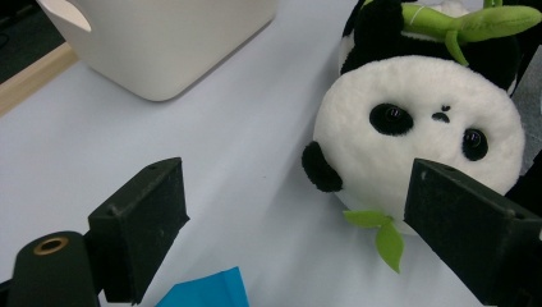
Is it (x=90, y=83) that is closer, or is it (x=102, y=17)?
(x=102, y=17)

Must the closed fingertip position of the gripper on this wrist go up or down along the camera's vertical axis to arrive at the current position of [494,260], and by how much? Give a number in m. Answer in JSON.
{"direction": "down", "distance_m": 0.019}

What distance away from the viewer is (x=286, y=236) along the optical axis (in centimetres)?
22.8

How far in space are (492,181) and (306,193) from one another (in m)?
0.133

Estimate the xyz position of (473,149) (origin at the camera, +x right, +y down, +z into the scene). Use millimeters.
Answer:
(121, -3, 164)

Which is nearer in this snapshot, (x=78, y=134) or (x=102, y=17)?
(x=102, y=17)

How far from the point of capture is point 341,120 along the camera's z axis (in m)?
0.188

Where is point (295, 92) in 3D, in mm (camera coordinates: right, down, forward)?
(28, -71, 323)

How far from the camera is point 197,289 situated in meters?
0.167

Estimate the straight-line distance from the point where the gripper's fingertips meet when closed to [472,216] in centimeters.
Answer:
6.0

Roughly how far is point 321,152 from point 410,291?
0.395 ft

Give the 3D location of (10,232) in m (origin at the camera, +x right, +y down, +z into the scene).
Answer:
(-0.225, 0.068, 0.238)

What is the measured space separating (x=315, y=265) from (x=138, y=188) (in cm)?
17.3

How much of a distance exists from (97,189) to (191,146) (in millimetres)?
94

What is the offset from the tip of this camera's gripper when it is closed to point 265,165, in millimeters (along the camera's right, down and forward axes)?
(-15, 4, 154)

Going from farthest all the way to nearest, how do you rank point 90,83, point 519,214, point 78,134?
point 90,83 > point 78,134 > point 519,214

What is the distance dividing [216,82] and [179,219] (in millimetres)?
271

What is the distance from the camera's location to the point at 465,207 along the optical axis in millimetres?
76

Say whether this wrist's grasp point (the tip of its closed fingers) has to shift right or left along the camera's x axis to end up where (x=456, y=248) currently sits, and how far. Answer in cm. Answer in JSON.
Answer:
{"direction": "right", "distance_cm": 4.4}

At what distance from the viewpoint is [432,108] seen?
162 millimetres

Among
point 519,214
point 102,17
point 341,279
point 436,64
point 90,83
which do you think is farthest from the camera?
point 90,83

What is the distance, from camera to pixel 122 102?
1.062ft

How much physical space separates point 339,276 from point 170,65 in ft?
0.842

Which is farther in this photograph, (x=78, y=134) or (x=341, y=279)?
(x=78, y=134)

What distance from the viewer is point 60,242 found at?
61mm

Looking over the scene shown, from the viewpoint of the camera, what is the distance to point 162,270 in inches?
8.48

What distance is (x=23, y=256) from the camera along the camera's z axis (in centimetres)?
5.6
